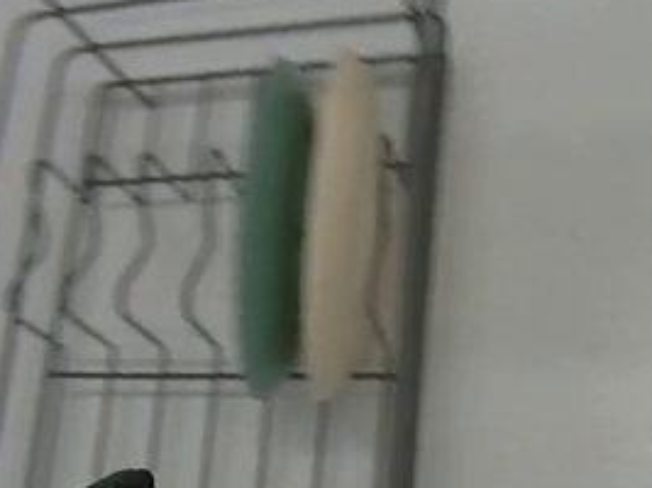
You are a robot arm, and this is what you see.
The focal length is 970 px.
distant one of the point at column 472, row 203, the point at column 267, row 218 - the point at column 472, row 203
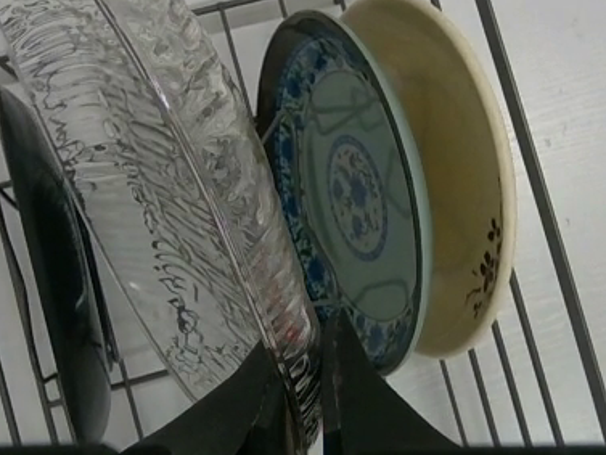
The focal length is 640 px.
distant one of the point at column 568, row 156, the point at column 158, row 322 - the point at column 568, row 156
